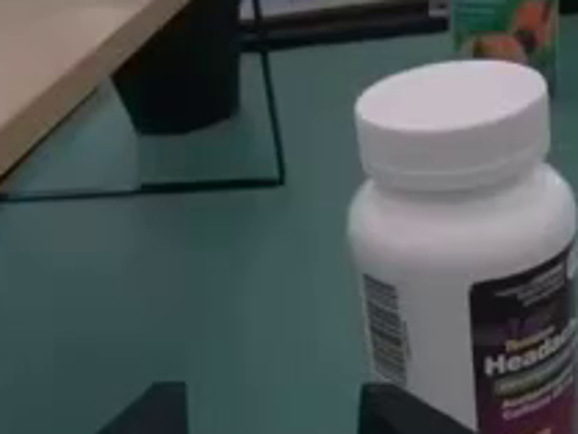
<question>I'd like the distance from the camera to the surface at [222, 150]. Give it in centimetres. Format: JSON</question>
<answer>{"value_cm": 58.2}</answer>
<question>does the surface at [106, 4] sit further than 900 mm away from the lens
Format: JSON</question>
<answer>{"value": false}</answer>
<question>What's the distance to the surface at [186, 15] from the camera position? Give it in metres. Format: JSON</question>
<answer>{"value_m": 0.591}</answer>
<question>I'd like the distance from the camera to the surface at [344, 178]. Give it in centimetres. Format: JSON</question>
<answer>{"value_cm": 51.7}</answer>
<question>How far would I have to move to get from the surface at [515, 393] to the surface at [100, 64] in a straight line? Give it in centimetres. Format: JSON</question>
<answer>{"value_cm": 17.2}</answer>
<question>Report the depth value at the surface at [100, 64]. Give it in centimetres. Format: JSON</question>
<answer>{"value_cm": 30.8}</answer>
